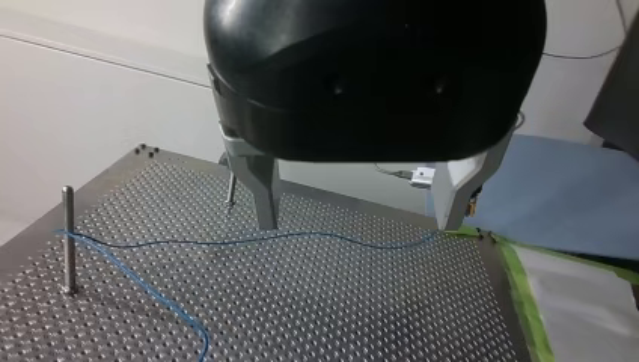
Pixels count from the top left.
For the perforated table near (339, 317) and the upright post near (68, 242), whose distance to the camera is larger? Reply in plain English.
That would be the perforated table.
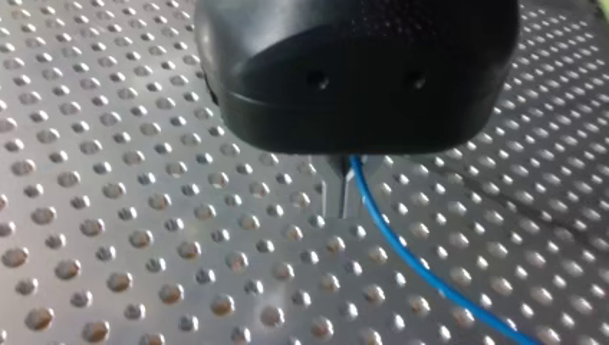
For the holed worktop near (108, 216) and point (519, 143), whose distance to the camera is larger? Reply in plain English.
That would be point (519, 143).
